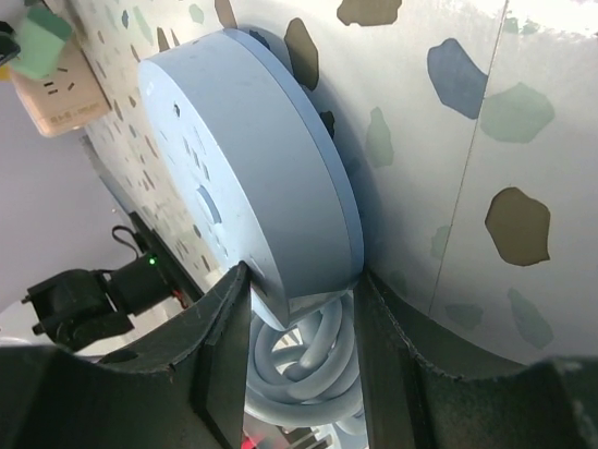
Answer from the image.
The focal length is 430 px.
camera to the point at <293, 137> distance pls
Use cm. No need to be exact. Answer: 11 centimetres.
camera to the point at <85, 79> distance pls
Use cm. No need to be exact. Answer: 36 centimetres.
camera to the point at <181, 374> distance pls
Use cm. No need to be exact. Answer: 6 centimetres.
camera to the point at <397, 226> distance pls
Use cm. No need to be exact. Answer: 12 centimetres.
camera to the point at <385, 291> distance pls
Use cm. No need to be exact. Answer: 11 centimetres.
